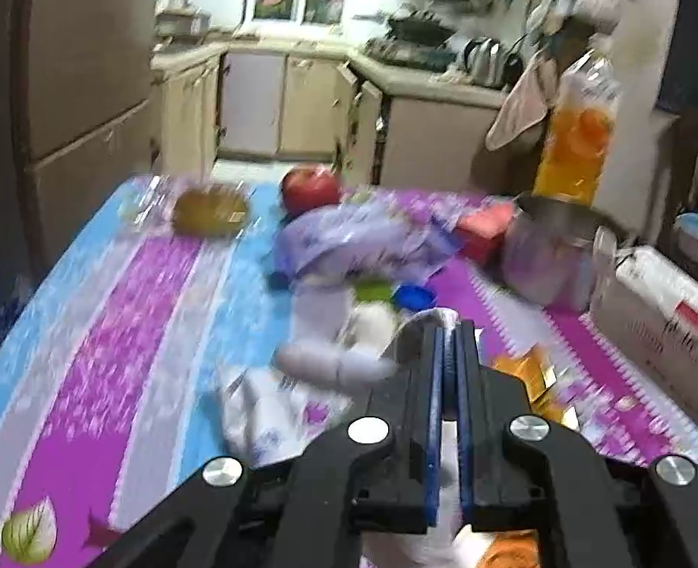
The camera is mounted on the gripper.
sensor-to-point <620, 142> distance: 1.416 metres
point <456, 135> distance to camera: 1.634 metres
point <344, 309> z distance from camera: 0.450 metres
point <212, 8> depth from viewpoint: 2.856 metres
